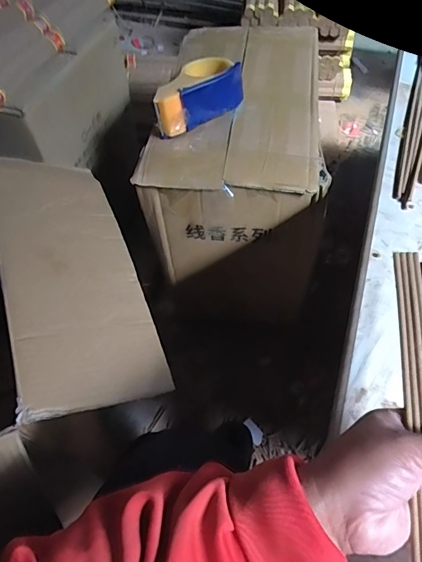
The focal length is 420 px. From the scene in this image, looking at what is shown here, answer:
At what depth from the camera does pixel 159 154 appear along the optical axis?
24.42 inches

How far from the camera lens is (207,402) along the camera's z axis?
32.43 inches

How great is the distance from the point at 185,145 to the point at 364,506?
53.6 cm

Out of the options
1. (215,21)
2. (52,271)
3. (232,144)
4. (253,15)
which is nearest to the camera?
(52,271)

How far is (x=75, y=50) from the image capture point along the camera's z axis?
70.3 centimetres

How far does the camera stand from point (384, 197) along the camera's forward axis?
50.5 centimetres

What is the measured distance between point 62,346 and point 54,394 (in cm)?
5.2

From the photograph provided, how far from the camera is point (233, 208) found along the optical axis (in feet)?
2.032

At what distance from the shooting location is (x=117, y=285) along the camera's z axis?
51.6 cm

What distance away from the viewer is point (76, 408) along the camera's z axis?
416 mm

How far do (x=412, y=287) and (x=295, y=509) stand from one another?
0.173 meters

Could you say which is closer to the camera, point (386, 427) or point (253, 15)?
point (386, 427)

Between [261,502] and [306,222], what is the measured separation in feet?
1.543

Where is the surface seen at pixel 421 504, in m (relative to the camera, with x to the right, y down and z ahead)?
(0.126, 0.134, 0.253)

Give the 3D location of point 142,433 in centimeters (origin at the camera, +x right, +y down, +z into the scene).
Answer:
(-12.8, 28.5, 78.7)

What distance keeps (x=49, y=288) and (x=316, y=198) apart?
1.232 ft

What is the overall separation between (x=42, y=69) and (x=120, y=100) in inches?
9.06

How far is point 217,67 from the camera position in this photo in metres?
0.660

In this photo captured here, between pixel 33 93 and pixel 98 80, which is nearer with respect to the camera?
pixel 33 93

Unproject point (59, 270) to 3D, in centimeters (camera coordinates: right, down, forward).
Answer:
(-17.9, -1.2, 49.6)

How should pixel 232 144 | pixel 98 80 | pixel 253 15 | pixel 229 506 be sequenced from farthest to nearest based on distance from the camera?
1. pixel 253 15
2. pixel 98 80
3. pixel 232 144
4. pixel 229 506

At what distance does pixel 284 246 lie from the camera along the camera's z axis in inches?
28.26

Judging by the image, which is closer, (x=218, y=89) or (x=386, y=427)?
(x=386, y=427)
